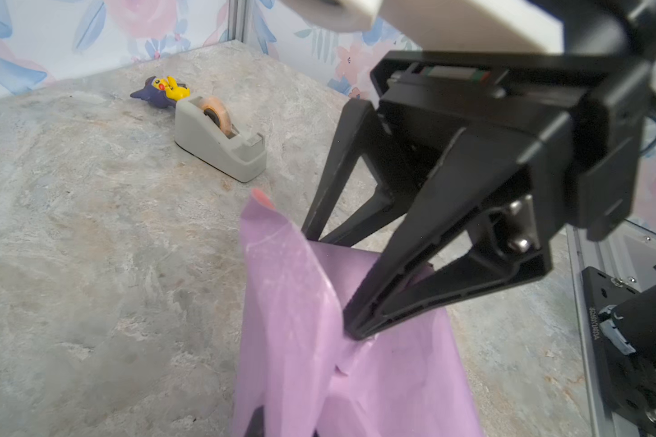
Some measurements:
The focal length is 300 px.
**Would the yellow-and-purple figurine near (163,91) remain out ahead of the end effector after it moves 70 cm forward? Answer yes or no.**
no

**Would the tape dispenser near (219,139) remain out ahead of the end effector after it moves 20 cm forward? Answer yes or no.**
yes

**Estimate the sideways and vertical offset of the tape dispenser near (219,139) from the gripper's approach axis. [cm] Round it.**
left by 7, up by 3

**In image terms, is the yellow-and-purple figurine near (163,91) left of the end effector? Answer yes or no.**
yes

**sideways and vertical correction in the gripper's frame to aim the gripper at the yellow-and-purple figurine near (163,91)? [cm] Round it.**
left by 16, up by 8

